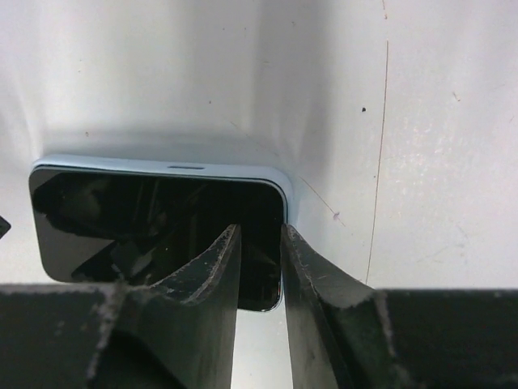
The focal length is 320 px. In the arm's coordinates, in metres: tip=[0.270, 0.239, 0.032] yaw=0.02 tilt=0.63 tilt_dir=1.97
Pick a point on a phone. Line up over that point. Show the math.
Phone: at (130, 220)
Going straight down, the gripper lands at: (261, 221)
Offset right in the image: about -0.074 m
Offset up in the image: about -0.007 m
Image right, in the arm's axes = (cos(yaw), sin(yaw)) = (cos(0.02), sin(0.02)) = (1.000, 0.020)
Image up, in the arm's axes = (-sin(yaw), cos(yaw)) = (-0.020, 1.000)
Move = offset right * image right + offset up * image up = -0.074 * (1.000, 0.020) + (-0.007) * (-0.020, 1.000) = (-0.074, -0.008) m
New position = tip + move = (0.270, 0.239) + (-0.074, -0.008) = (0.196, 0.231) m
Distance to move = sqrt((-0.074)^2 + (-0.008)^2) = 0.074 m
Lined up already (within 0.02 m)? 0.074 >= 0.02, so no
